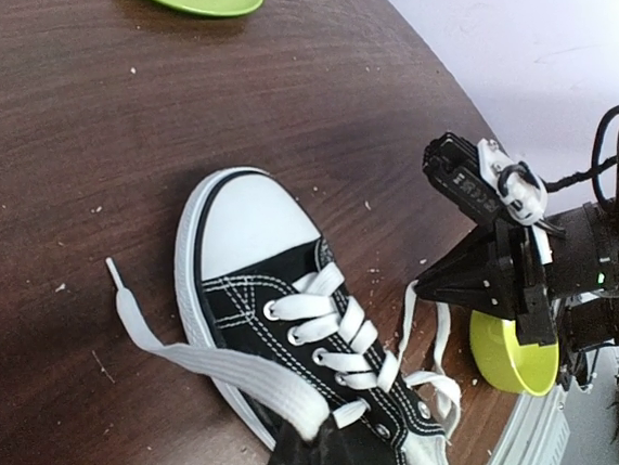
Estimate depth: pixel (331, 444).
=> 7 centimeters.
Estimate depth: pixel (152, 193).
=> 20 centimeters.
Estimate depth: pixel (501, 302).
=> 22 centimeters.
